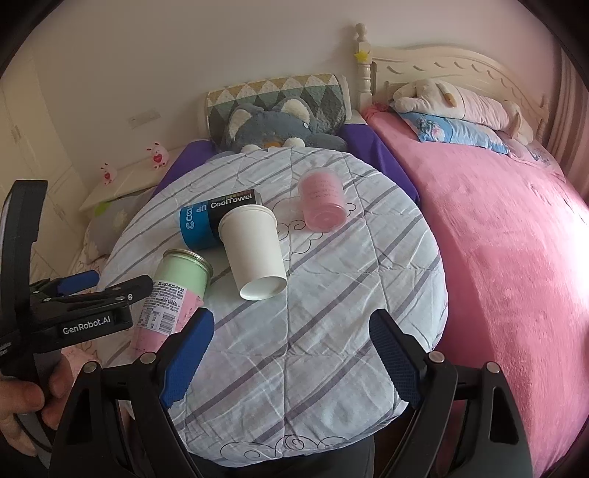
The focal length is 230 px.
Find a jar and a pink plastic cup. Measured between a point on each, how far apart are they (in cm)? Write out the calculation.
Jar: at (173, 294), depth ≈ 20.3 cm
Pink plastic cup: at (323, 202), depth ≈ 27.0 cm
Offset across the image ≈ 18.7 cm
Depth offset = 27.0 - 20.3 = 6.7 cm
Distance = √(offset across the image² + depth offset²) = √(18.7² + 6.7²) = 19.9 cm
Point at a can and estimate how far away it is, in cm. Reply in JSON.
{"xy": [210, 221], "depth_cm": 27.6}
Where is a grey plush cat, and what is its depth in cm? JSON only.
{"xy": [268, 128], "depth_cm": 84.9}
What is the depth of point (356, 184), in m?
0.367
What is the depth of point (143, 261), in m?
0.315
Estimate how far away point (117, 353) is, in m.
0.219
